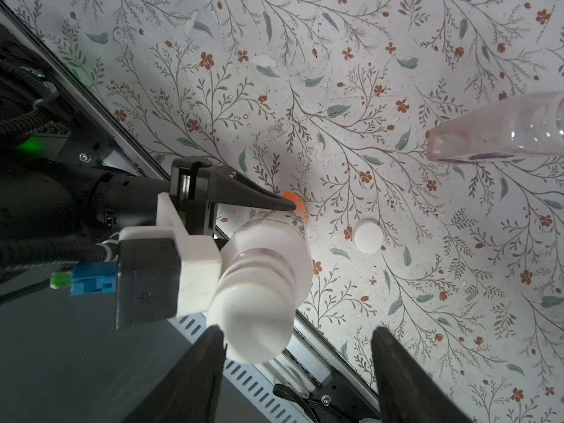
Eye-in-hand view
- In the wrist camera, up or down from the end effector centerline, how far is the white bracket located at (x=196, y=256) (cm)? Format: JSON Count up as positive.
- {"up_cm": 1.4}
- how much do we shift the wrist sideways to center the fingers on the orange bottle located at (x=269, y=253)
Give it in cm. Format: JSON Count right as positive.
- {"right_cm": -1.6}
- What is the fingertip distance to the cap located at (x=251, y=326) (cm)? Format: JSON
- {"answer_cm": 2.2}
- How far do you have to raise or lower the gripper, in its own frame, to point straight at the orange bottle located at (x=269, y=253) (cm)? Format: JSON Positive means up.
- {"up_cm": 1.0}
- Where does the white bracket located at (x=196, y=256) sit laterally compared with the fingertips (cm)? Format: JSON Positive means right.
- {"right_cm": -5.2}
